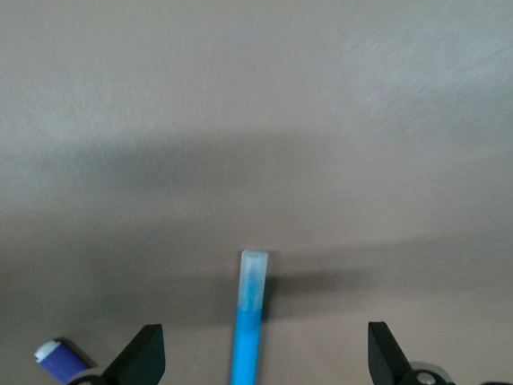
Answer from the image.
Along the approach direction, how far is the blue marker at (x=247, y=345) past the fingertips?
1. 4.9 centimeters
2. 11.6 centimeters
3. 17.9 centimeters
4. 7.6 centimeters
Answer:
1.
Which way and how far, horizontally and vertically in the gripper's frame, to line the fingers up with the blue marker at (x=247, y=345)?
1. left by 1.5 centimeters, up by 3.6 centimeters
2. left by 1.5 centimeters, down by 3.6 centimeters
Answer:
2.
